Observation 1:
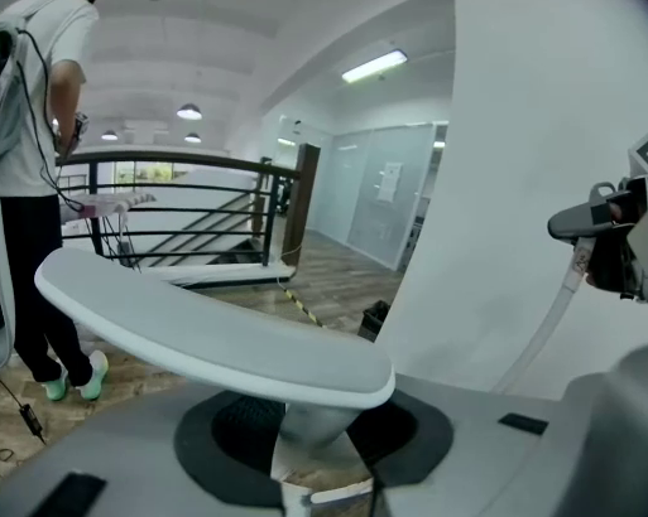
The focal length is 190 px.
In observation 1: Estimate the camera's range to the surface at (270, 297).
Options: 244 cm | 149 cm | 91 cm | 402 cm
149 cm
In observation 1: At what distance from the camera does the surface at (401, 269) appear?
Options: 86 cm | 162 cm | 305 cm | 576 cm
305 cm
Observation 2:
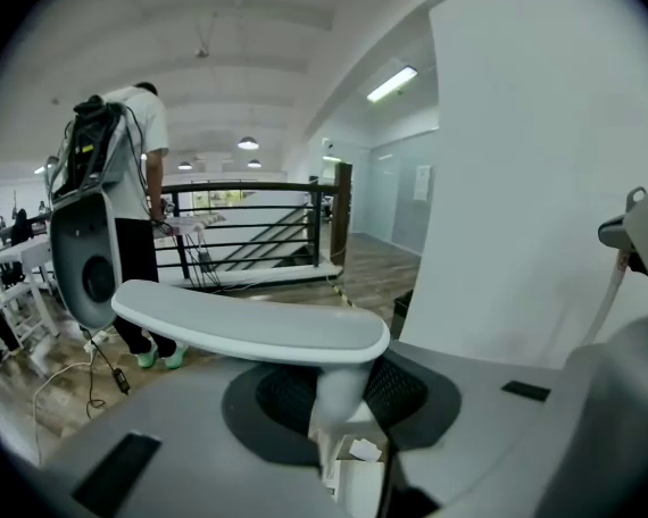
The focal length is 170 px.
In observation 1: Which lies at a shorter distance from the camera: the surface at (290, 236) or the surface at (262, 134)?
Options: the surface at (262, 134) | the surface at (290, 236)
the surface at (290, 236)
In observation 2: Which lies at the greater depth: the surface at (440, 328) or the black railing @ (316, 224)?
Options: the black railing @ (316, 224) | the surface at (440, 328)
the black railing @ (316, 224)
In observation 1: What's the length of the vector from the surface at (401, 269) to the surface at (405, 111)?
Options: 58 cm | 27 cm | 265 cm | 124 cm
265 cm
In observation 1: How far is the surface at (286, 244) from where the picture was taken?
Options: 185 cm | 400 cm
185 cm
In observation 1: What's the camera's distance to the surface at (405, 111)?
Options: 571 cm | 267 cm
267 cm
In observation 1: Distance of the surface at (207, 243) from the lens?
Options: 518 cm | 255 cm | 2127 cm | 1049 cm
255 cm
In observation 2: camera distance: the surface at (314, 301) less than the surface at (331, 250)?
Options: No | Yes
Yes
